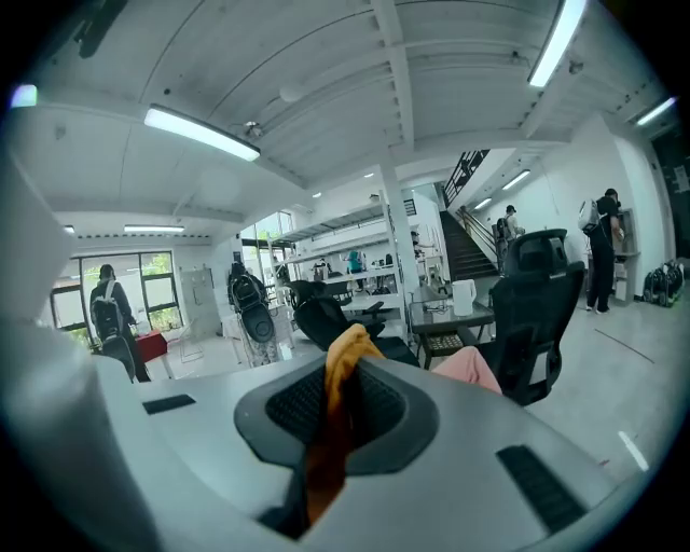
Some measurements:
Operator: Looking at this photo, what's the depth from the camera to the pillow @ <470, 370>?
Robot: 0.32 m.
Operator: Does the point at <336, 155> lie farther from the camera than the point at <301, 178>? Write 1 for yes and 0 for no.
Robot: 0
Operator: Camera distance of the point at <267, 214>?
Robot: 3.31 m.
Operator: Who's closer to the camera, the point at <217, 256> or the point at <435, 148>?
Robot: The point at <435, 148>.
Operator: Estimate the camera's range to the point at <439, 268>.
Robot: 4.01 m.
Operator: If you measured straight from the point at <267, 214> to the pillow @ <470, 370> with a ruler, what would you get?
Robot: 3.94 m.
